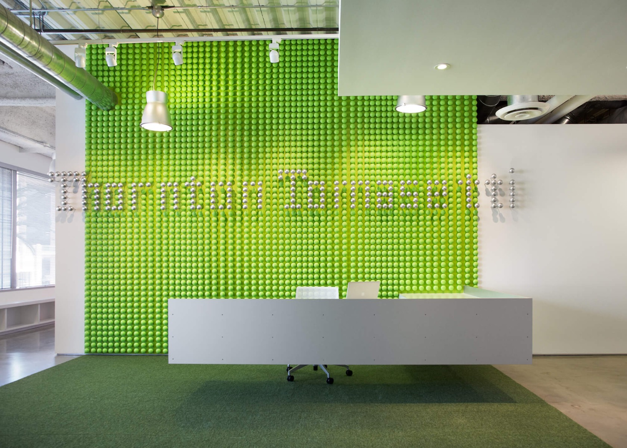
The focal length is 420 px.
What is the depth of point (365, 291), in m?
4.730
